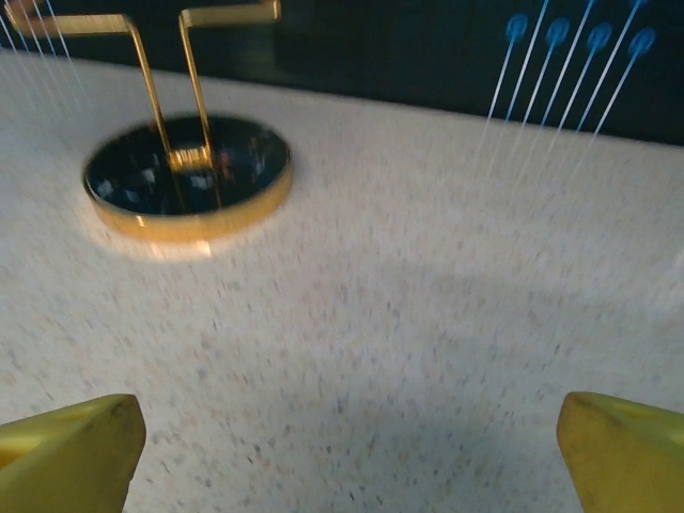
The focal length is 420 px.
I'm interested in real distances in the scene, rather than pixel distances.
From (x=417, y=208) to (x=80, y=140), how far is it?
306 mm

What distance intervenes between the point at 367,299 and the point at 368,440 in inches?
3.39

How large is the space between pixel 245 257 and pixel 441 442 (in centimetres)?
16.5

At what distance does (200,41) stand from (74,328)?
36.0cm

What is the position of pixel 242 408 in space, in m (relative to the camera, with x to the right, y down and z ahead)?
(-0.050, 0.073, 0.205)

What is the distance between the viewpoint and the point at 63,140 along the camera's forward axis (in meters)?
0.37

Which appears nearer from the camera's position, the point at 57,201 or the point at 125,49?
the point at 57,201

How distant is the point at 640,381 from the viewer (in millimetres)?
226

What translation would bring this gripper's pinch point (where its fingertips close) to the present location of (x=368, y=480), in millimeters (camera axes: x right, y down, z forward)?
(10, 63, 92)

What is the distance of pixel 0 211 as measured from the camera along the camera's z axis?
0.30 metres

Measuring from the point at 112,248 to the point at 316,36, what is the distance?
0.30 meters

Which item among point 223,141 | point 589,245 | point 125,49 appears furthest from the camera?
point 125,49

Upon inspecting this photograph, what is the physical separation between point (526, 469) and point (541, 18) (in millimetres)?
383

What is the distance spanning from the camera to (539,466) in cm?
19.2

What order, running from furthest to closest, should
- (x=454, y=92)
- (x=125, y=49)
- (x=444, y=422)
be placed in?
(x=125, y=49), (x=454, y=92), (x=444, y=422)

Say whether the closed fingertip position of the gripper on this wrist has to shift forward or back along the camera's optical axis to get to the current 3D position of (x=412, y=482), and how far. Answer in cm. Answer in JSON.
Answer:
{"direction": "forward", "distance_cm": 9.2}

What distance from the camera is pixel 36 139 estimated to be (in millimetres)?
371

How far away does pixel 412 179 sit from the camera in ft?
1.16

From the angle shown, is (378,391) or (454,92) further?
(454,92)

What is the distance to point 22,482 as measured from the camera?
6.2 centimetres

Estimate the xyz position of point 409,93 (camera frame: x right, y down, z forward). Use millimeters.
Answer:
(72, -181, 452)

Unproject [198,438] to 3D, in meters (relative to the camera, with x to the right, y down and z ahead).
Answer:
(-0.068, 0.083, 0.194)

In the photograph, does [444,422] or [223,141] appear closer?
[444,422]

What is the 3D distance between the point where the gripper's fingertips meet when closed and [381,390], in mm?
128

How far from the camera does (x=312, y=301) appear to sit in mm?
254

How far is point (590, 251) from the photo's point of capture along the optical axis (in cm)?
29.9

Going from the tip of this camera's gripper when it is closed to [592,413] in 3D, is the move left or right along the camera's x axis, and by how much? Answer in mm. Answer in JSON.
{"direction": "right", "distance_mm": 48}
